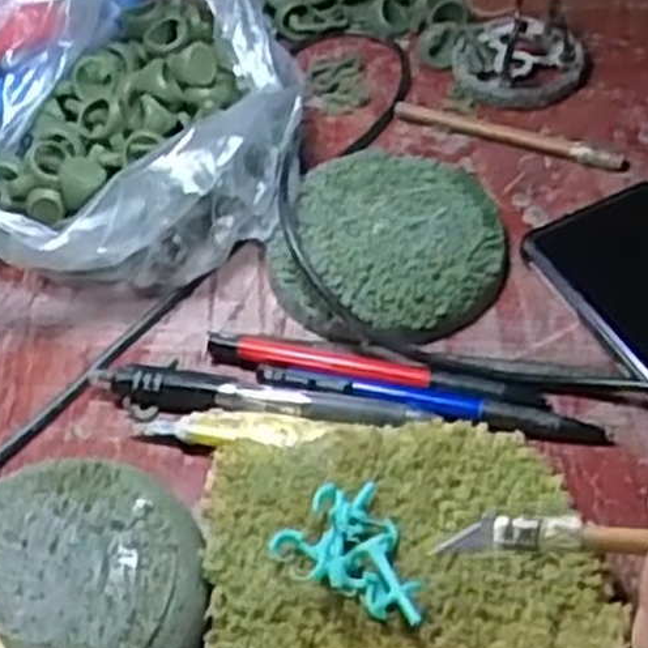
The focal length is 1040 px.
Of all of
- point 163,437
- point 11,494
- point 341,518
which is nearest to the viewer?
point 341,518

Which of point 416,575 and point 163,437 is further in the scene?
point 163,437

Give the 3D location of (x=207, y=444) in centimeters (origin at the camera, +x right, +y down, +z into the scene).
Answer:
(-4.7, 4.8, 42.3)

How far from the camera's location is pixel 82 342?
0.467m

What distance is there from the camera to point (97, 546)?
0.363 metres

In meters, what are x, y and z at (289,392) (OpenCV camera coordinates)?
(-0.014, 0.028, 0.431)

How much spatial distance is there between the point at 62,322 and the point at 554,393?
0.725 ft

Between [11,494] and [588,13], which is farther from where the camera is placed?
[588,13]

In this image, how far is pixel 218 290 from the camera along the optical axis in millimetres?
483

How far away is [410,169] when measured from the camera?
491mm

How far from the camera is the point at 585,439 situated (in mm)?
416

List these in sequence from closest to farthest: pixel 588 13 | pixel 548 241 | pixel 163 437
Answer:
pixel 163 437
pixel 548 241
pixel 588 13

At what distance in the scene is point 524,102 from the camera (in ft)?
1.767

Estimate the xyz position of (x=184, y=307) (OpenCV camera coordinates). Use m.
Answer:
(-0.063, -0.008, 0.475)

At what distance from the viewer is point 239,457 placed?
1.262ft

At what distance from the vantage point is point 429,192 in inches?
18.84

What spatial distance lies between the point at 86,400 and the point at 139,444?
3.3 cm

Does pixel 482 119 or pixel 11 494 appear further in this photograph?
pixel 482 119

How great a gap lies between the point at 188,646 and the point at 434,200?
0.225 metres

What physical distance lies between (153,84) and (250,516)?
226mm

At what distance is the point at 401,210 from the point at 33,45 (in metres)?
0.203

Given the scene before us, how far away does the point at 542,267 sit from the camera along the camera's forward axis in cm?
46.6

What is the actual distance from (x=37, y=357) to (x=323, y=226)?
140 mm
